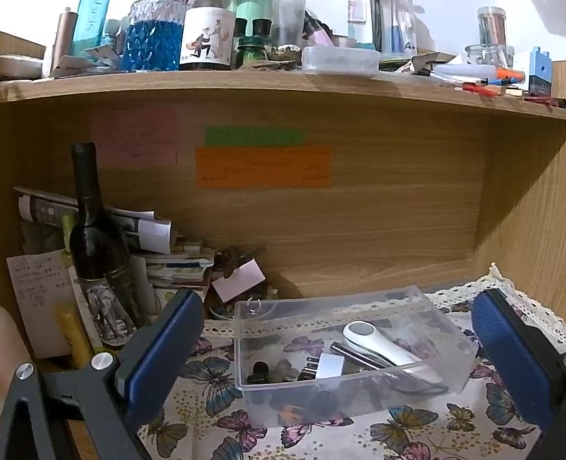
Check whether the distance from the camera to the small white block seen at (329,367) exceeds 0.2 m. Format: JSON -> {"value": true}
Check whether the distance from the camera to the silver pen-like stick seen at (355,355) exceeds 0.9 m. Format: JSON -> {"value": false}
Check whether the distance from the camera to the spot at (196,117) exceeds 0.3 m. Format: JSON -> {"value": true}
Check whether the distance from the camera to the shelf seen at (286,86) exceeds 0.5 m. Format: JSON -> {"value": false}
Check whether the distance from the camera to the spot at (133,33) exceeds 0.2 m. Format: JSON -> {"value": true}
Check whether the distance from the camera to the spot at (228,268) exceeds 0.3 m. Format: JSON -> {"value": true}
